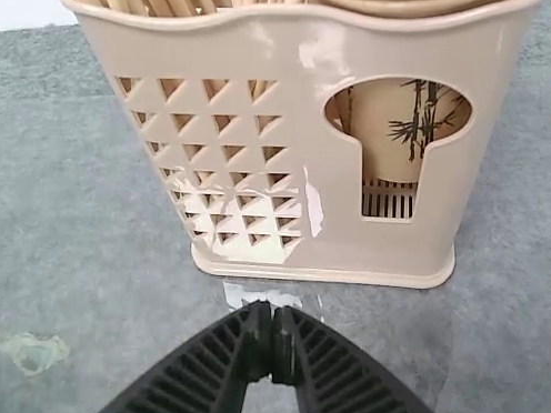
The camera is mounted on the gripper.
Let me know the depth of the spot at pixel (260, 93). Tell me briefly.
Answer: Roughly 165 millimetres from the viewpoint.
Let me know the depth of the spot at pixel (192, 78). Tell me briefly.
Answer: Roughly 162 millimetres from the viewpoint.
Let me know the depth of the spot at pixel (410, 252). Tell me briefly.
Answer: Roughly 231 millimetres from the viewpoint.
